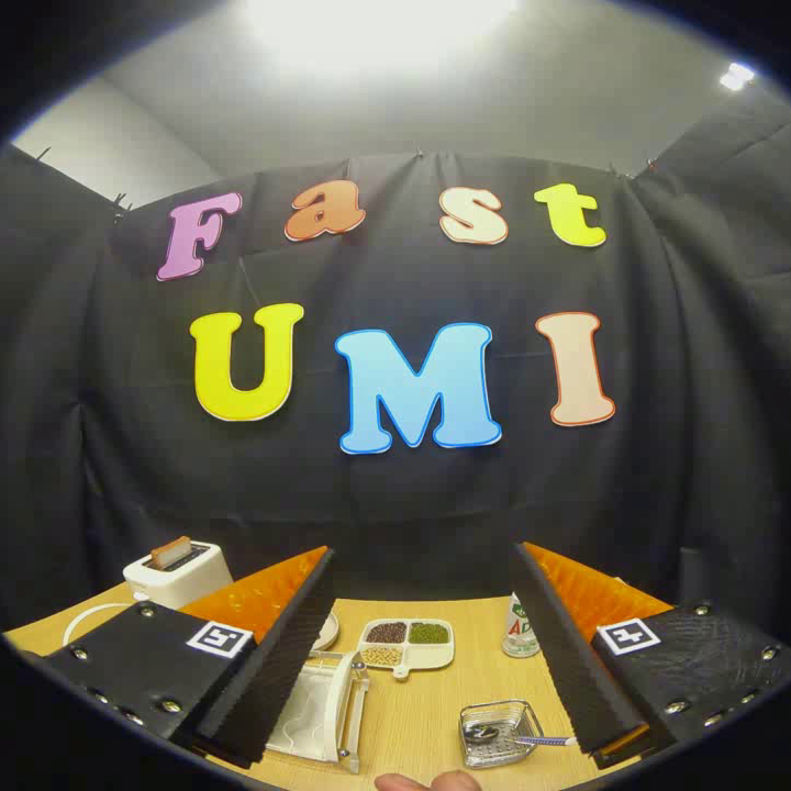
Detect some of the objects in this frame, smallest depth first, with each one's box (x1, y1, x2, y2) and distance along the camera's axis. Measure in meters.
1. white can: [501, 593, 539, 658], 0.399 m
2. bread slice: [148, 536, 192, 570], 0.425 m
3. white divided tray: [357, 619, 455, 680], 0.429 m
4. white toaster: [123, 541, 233, 610], 0.472 m
5. colourful foam letter: [190, 303, 304, 422], 0.732 m
6. colourful foam letter: [157, 192, 243, 281], 0.751 m
7. colourful foam letter: [335, 323, 501, 454], 0.752 m
8. colourful foam letter: [535, 312, 615, 426], 0.755 m
9. colourful foam letter: [285, 180, 366, 242], 0.768 m
10. colourful foam letter: [439, 187, 509, 245], 0.772 m
11. colourful foam letter: [534, 183, 606, 247], 0.777 m

